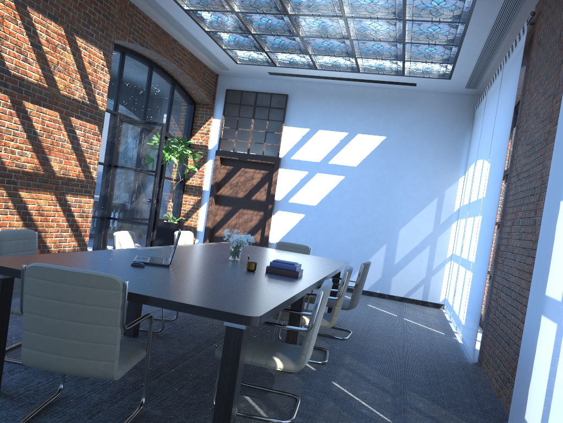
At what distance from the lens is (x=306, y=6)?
628cm

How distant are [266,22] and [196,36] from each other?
1551mm

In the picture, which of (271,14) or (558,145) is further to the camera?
(271,14)

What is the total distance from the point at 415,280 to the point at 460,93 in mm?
3563

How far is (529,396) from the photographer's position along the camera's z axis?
3.19 metres

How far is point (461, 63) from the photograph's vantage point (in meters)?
7.44

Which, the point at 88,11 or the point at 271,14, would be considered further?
the point at 271,14

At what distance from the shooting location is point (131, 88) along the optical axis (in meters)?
8.03

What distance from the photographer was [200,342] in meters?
4.70

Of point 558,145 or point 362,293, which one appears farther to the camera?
point 362,293

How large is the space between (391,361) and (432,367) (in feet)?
1.43

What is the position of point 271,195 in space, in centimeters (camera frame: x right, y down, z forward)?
(-19, -72, 982)

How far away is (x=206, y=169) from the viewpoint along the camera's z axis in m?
10.3

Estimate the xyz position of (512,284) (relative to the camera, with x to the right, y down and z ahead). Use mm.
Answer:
(2114, 489, 4466)

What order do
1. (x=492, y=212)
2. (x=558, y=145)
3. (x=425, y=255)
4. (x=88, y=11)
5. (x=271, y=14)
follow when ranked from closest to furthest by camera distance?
(x=558, y=145)
(x=492, y=212)
(x=88, y=11)
(x=271, y=14)
(x=425, y=255)

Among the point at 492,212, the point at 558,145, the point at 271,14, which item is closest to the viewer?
the point at 558,145

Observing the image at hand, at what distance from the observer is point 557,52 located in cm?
414

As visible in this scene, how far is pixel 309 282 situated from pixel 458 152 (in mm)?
6176

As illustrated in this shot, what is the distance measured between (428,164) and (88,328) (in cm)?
788

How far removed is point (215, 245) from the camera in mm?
6191

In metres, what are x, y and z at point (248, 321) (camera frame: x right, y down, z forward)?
(-0.17, 0.46, 2.46)

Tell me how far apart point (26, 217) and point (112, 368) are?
12.5 ft

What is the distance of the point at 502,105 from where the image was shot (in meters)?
6.07
